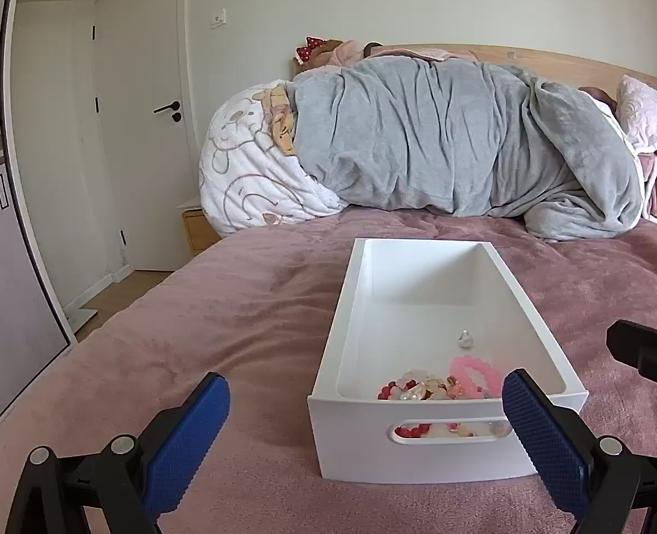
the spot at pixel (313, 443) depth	26.4 cm
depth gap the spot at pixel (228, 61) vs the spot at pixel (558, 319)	100.1 cm
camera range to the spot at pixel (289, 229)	74.4 cm
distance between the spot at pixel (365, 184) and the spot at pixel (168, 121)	140.9 cm
